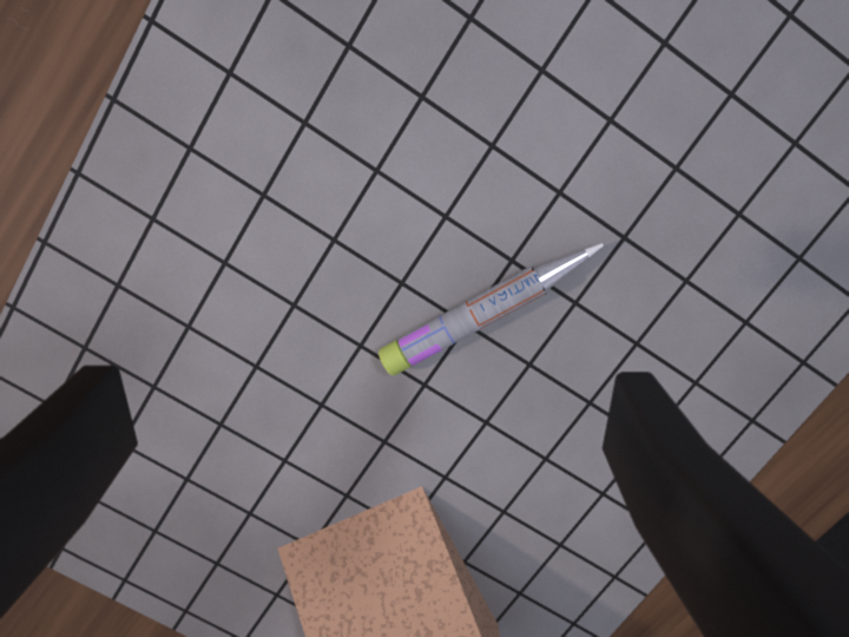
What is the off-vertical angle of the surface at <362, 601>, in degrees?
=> 60
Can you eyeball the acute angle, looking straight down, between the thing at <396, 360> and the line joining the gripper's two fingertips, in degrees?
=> 31
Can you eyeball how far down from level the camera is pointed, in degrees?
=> 74
